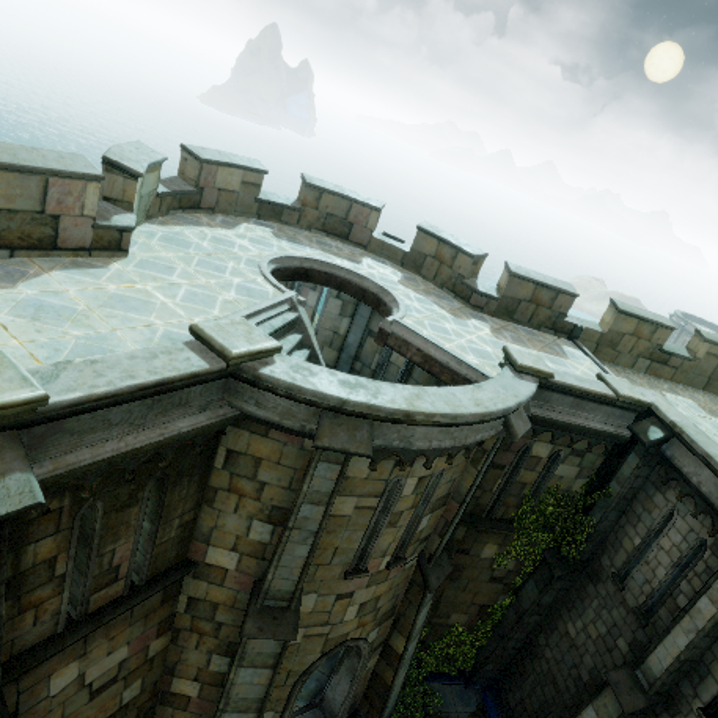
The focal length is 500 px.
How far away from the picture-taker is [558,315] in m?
14.6

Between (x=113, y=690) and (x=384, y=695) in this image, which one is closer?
(x=113, y=690)

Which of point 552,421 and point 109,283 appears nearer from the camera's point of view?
point 109,283

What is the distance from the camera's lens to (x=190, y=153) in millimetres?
12708

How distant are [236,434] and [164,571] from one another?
3.05 m

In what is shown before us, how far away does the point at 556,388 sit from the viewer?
1132cm

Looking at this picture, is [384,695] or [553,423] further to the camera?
[384,695]

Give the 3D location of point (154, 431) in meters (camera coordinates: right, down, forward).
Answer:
(-2.64, 0.95, 6.97)

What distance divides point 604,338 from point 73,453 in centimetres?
1437

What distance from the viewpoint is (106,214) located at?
9257 millimetres

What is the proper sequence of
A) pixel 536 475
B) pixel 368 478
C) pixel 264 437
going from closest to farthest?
pixel 264 437
pixel 368 478
pixel 536 475

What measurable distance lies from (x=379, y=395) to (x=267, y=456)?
7.08 feet

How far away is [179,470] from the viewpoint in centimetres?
818

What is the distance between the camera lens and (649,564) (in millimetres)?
11367

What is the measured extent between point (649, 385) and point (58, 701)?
1597 cm

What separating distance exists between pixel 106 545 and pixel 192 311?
3.72 meters

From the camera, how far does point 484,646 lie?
15077 millimetres

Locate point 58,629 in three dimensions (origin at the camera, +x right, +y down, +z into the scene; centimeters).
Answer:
(-433, 395, 796)

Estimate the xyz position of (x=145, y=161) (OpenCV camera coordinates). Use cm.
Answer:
(-414, -391, 1038)

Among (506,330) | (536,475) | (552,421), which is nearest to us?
(552,421)

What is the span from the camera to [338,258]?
47.0 ft

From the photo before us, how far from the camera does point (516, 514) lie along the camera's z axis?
13.0m

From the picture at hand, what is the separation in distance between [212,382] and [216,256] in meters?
4.62
